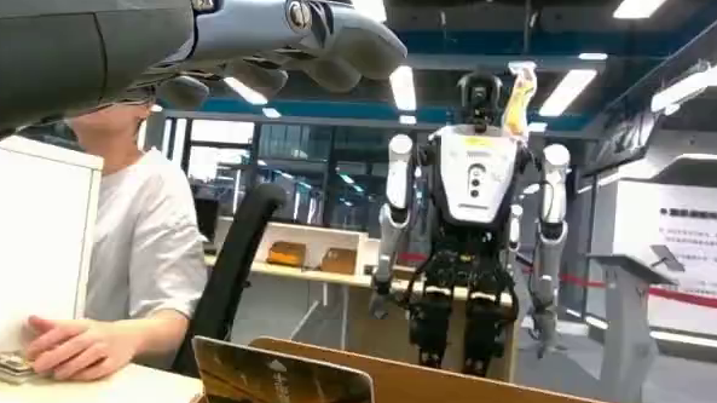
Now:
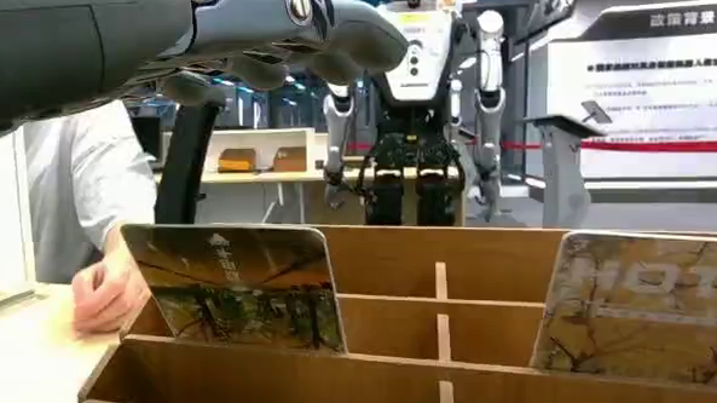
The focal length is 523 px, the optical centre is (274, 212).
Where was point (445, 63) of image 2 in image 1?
[507, 189]
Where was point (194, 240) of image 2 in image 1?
[255, 361]
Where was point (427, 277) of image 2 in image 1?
out of view
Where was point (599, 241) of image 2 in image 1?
out of view
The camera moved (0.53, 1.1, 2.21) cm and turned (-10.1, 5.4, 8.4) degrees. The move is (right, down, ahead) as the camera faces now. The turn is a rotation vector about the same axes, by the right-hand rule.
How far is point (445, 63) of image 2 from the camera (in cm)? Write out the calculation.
In image 1: (507, 189)
Lens distortion: small
Corrected for the turn = (507, 189) rotated by (10.1, -5.4, -8.4) degrees = (443, 67)
Parallax in y = 67 - 63 = 4 px, too small to triangulate
Estimated depth ≈ 184.8 cm
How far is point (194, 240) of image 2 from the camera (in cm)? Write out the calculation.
In image 1: (255, 361)
Lens distortion: small
Corrected for the turn = (255, 361) rotated by (10.1, -5.4, -8.4) degrees = (222, 271)
Parallax in y = 271 - 240 = 31 px
Pixels from centre = 271 - 212 = 59 px
Depth = (focal length × move down - pixels from centre × move ahead) / parallax = (523 × 1.1 - 59 × 2.21) / 31 = (575.3 - 130.39) / 31 = 444.91 / 31 = 14.4 cm
